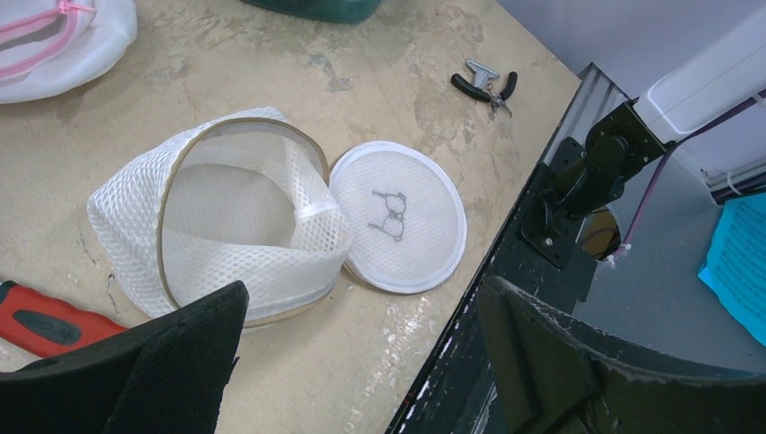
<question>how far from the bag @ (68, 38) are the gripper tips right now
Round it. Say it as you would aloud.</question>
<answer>thirty-two centimetres</answer>
